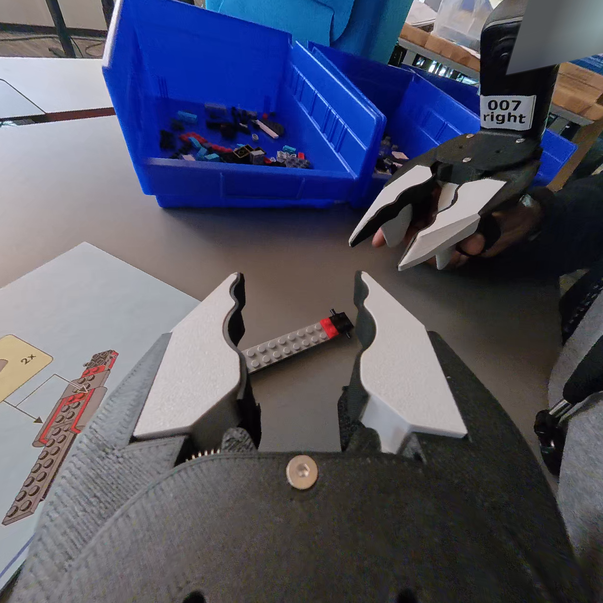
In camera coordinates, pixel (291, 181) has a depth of 9.6 inches.
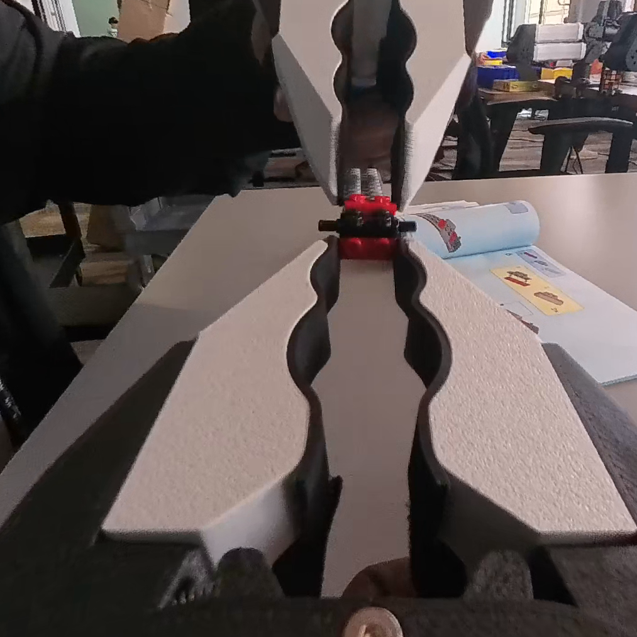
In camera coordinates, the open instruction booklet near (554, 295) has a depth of 14.6 inches.
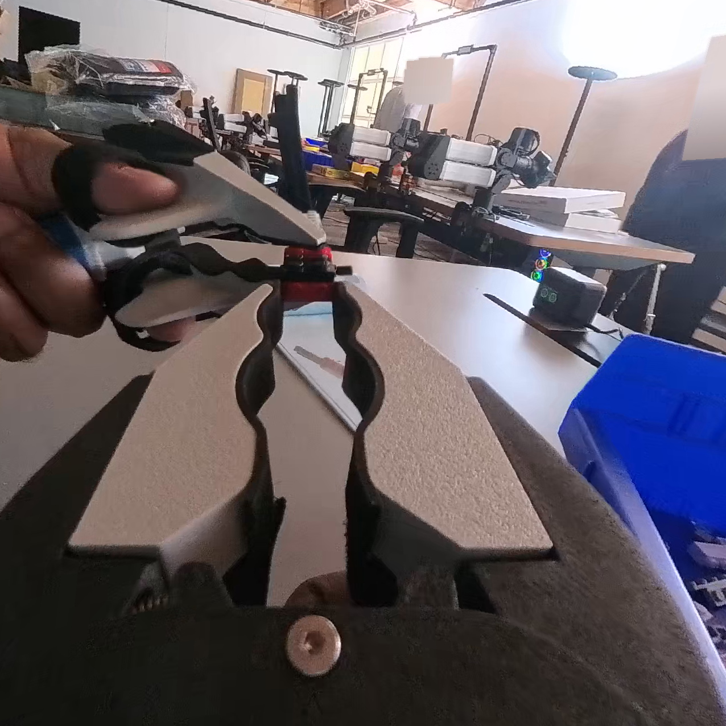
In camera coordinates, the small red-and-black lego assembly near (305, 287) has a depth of 5.4 inches.
